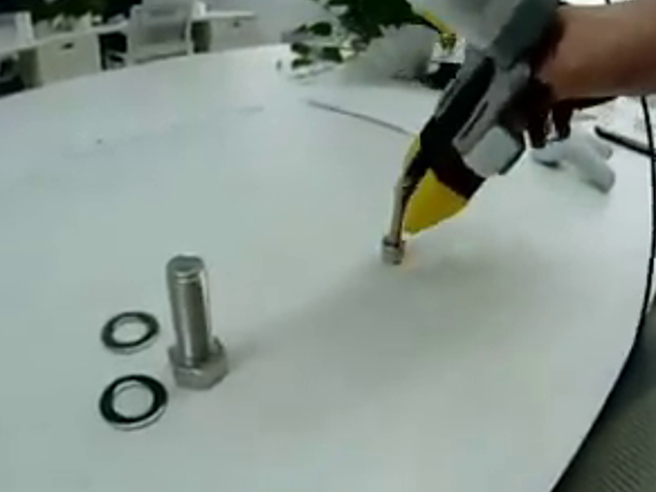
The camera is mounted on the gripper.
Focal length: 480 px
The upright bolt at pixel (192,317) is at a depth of 8.6 inches.
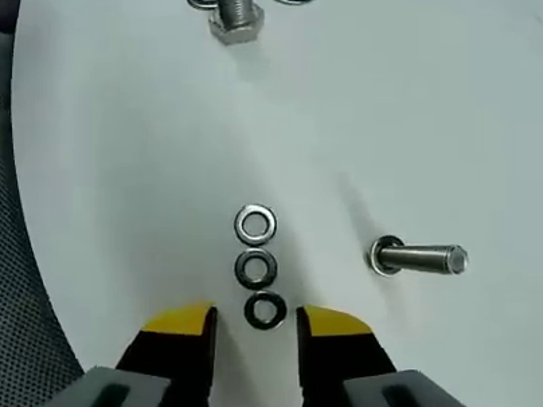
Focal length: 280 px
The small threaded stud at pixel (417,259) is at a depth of 3.7 inches.
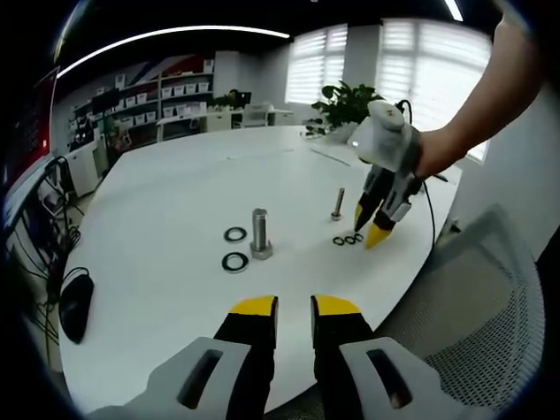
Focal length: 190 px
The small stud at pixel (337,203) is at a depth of 12.6 inches.
